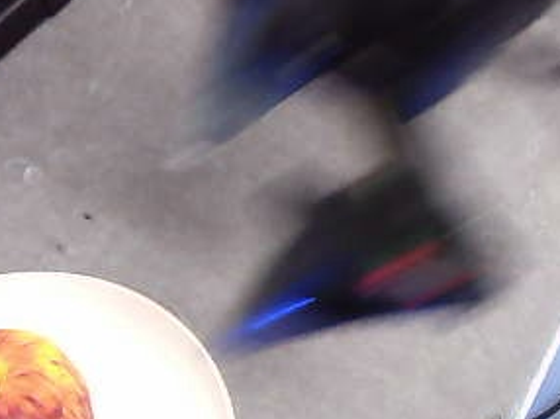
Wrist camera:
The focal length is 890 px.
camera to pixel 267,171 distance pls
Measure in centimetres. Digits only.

51.9

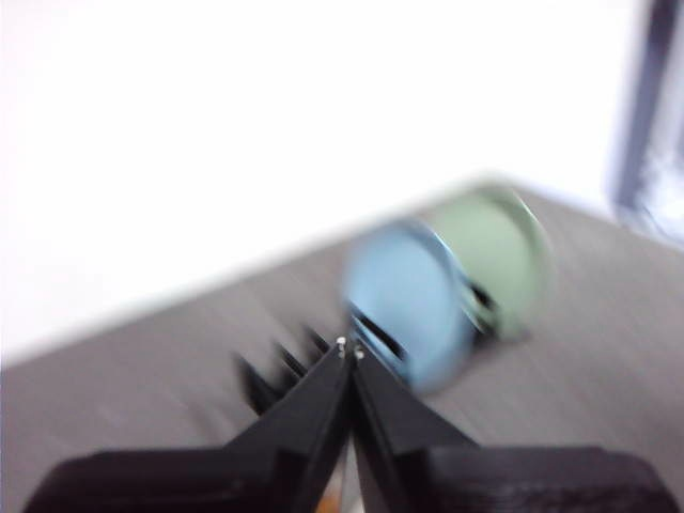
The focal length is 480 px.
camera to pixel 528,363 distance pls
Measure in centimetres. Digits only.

67.0

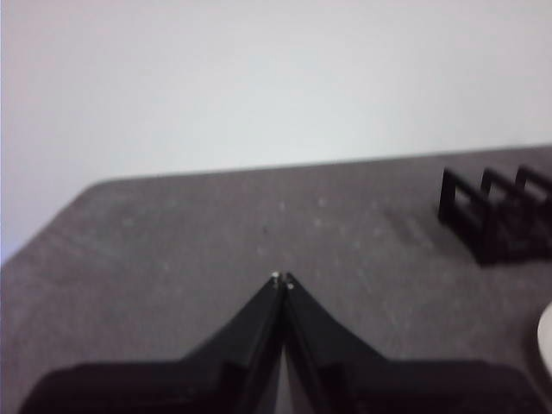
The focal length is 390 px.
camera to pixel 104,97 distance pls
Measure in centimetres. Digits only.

72.5

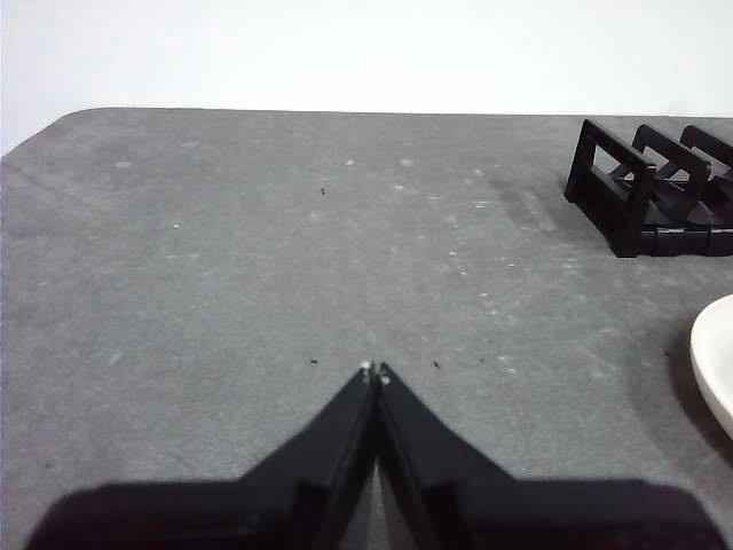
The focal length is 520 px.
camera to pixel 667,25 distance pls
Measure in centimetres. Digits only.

70.7

